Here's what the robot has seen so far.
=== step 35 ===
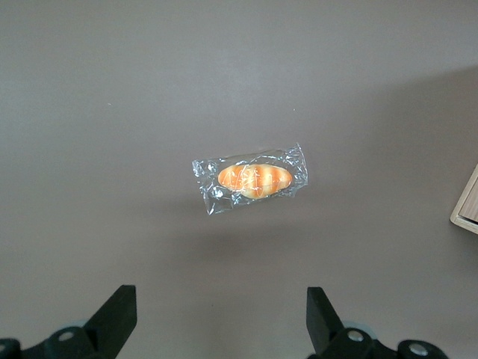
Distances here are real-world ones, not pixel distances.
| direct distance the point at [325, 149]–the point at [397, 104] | 149mm |
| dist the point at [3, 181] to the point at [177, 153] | 317mm |
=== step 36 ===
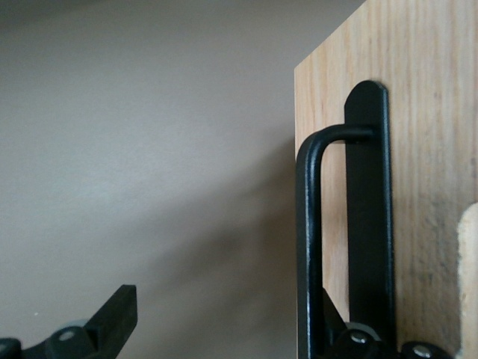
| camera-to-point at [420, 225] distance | 109mm |
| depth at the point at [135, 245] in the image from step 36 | 340mm |
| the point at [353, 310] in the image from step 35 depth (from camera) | 571mm |
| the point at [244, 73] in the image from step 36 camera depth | 370mm |
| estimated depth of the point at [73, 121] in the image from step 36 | 326mm |
